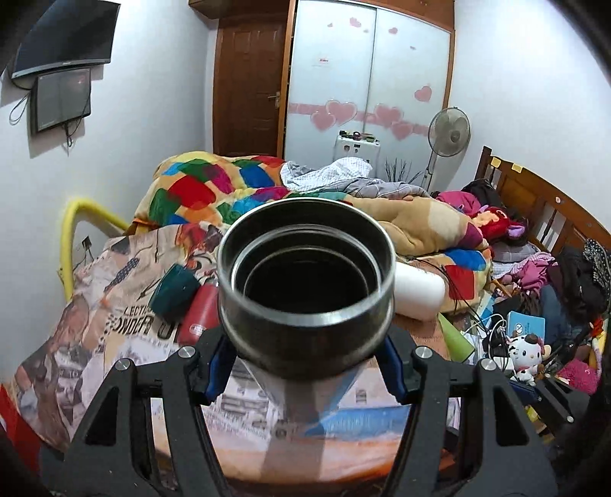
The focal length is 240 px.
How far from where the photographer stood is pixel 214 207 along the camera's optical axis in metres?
0.738

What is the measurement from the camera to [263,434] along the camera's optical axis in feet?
0.707

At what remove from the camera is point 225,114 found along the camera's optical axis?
7.584 ft

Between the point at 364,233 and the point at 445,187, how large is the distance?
7.286 feet

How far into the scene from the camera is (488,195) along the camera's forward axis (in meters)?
1.016

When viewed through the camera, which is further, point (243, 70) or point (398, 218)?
point (243, 70)

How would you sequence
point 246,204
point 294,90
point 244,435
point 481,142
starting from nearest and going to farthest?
point 244,435 < point 246,204 < point 481,142 < point 294,90

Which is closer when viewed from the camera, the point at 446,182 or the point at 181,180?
the point at 181,180

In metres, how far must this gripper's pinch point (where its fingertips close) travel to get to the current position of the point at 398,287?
0.255

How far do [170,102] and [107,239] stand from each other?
129.5 centimetres

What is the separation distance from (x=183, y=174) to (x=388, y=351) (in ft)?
2.890

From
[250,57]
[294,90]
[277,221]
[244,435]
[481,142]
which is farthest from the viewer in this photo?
[250,57]

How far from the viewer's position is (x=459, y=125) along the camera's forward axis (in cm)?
132.3

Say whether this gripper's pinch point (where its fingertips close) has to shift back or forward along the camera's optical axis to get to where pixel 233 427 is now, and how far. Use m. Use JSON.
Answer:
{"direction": "forward", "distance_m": 0.086}

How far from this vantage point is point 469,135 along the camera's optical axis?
1.381 meters

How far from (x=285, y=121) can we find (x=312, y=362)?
7.035ft

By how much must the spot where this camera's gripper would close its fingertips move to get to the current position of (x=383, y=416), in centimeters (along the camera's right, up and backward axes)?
(10.3, -18.9, -10.9)

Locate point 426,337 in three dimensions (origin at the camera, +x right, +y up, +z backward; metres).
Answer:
(0.205, -0.154, -0.339)

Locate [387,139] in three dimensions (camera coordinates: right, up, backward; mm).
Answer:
(758, 992, -1916)

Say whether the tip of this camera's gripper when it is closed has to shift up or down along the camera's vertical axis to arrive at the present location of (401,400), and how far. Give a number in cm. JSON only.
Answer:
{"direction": "down", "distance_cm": 1.9}

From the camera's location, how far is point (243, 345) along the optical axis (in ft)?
0.248

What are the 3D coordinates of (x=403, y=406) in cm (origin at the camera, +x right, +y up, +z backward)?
(13.5, -22.0, -24.8)

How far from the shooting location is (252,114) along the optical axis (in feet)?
7.609

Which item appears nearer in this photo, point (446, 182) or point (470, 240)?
point (470, 240)

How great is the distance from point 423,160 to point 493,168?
925 mm

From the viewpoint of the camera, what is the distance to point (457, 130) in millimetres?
1346

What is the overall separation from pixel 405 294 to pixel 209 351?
12.67 inches
